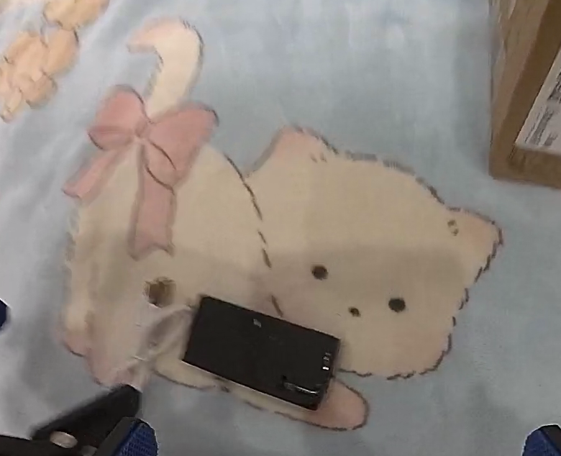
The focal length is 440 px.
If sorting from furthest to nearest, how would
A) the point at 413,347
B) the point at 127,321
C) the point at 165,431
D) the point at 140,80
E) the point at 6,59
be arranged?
the point at 6,59 > the point at 140,80 > the point at 127,321 > the point at 165,431 > the point at 413,347

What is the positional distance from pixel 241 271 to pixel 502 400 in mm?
131

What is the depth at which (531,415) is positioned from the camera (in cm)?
15.2

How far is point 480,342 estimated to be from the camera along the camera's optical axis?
167mm

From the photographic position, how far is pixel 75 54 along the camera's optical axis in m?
0.289

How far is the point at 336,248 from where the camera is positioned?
19.7cm

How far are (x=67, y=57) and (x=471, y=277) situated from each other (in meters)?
0.310

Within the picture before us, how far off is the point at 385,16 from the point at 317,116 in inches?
2.94

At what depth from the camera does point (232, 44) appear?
0.247 metres

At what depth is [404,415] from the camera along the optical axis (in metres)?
0.168

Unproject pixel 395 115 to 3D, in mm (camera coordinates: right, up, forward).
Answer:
(55, 56, 207)

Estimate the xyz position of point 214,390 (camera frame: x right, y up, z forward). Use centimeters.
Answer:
(-3.2, -7.4, 19.4)

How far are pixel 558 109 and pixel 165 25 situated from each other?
0.796 ft

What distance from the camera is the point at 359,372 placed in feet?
0.586

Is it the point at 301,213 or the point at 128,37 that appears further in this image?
the point at 128,37

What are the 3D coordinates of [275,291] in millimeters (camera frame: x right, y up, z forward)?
(-3, -29, 200)

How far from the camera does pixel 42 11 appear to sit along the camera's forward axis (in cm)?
32.0

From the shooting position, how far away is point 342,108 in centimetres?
21.6

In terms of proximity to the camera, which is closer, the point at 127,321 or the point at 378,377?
the point at 378,377

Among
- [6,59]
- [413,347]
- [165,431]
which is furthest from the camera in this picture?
[6,59]

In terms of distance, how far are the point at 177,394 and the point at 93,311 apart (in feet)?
0.226

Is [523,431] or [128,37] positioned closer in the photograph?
[523,431]

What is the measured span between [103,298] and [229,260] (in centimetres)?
7.7
